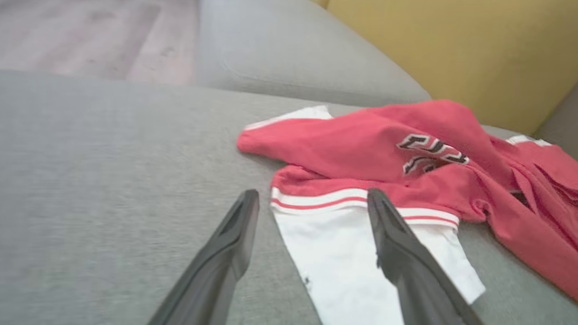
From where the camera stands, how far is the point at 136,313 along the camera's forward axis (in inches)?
5.24

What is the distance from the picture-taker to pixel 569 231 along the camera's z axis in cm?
21.3

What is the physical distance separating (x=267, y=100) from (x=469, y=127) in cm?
23.4

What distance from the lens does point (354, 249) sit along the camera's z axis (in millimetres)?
181

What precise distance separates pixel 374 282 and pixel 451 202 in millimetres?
103

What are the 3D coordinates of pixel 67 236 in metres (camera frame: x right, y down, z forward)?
(-0.124, 0.042, 0.157)

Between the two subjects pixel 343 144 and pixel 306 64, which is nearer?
pixel 343 144

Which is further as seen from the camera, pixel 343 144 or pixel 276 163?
pixel 276 163

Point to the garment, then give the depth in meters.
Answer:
[379,143], 0.217 meters

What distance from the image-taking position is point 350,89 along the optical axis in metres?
0.573

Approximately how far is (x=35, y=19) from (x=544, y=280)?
6.431ft

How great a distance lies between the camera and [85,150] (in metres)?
0.213

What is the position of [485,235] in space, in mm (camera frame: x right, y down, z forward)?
(177, 65, 223)

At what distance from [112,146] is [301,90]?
1.238 ft

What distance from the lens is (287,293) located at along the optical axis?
0.154m

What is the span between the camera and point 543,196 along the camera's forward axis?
0.225 meters

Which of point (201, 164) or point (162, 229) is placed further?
point (201, 164)

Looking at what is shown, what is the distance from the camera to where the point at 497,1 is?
1.920ft
